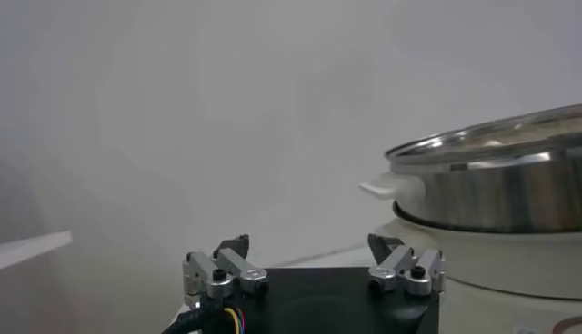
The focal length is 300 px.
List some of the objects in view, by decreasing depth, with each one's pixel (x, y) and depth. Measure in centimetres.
- white electric cooker: [501, 200], 23.6 cm
- stainless steel steamer pot: [521, 174], 22.5 cm

